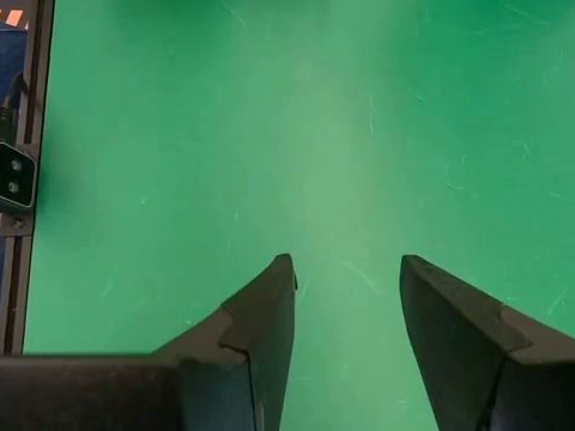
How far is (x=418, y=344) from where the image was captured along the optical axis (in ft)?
0.298

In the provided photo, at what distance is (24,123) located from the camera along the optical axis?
13.90 inches

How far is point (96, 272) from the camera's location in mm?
326

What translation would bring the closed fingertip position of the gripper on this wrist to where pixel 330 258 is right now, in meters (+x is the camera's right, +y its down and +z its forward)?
(0.021, 0.019, 0.229)

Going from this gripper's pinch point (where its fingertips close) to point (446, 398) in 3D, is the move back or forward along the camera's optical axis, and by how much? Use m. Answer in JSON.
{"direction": "back", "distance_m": 0.032}

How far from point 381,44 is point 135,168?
0.271m

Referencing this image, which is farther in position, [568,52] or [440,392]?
[568,52]

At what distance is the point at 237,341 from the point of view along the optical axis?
6.2 cm

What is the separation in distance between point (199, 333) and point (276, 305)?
17 millimetres

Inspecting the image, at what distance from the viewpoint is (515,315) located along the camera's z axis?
0.220 feet

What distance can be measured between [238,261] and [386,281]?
129mm

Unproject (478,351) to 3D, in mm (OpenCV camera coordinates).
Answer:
(33, 23, 64)

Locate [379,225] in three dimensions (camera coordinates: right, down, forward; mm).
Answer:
(83, 9, 346)

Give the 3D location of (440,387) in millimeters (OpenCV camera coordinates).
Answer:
(32, 36, 80)

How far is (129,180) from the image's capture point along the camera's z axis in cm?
34.6

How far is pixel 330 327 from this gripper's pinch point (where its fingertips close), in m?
0.228

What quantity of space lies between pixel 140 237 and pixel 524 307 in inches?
13.48

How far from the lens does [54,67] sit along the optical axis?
37.1cm

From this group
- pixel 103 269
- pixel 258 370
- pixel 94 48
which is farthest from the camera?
pixel 94 48

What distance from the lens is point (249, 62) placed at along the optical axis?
0.381 m

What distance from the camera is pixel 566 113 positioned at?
1.262ft

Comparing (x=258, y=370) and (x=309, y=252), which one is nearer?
(x=258, y=370)

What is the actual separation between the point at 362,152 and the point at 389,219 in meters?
0.069

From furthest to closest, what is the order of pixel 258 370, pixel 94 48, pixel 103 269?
pixel 94 48 > pixel 103 269 > pixel 258 370

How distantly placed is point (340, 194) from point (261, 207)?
7.3 cm

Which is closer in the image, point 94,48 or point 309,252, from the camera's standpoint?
point 309,252

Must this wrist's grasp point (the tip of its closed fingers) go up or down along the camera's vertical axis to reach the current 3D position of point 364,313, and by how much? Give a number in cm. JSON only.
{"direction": "down", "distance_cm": 6.5}
